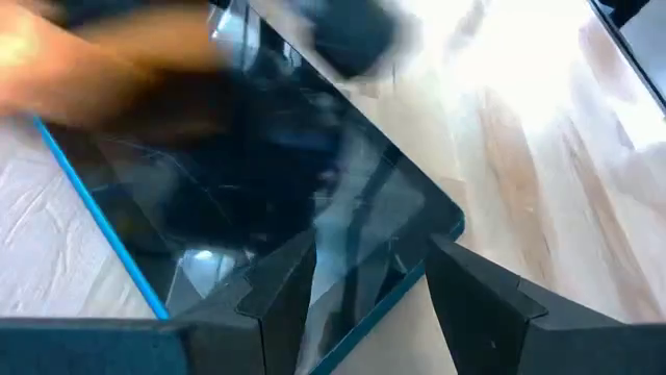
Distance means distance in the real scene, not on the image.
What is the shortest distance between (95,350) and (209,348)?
1.2cm

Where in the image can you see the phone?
[239, 198]

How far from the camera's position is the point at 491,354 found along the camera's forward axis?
0.07 metres

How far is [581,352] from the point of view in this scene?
47 millimetres

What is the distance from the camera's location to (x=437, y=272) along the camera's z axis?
0.09 metres

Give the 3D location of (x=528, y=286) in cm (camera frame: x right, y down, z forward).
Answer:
(4.0, 2.0, 7.0)

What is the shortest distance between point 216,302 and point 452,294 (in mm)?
57

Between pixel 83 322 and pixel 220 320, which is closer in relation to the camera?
pixel 83 322

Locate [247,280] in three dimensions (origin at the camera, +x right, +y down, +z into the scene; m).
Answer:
(-0.019, 0.019, 0.072)

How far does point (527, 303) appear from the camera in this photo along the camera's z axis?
0.06 meters

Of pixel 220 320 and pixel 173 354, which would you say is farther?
pixel 220 320

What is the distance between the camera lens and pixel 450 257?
87mm

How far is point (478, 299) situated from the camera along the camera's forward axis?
0.07 meters

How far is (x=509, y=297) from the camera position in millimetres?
65

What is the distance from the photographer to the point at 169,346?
3.5cm

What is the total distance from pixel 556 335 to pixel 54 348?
0.07 meters
